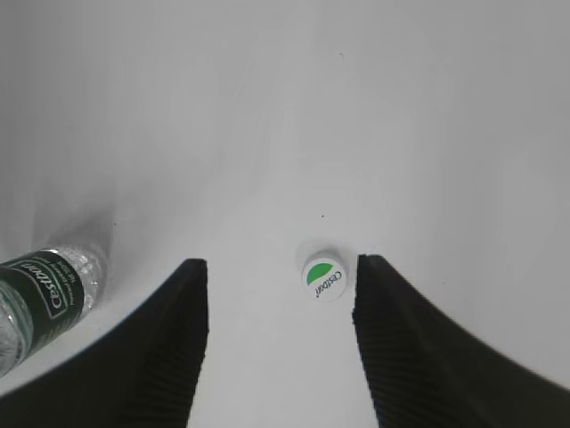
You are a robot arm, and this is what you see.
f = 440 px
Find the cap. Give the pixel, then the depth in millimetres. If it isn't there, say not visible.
x=324, y=277, 290 millimeters
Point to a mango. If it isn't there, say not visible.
not visible
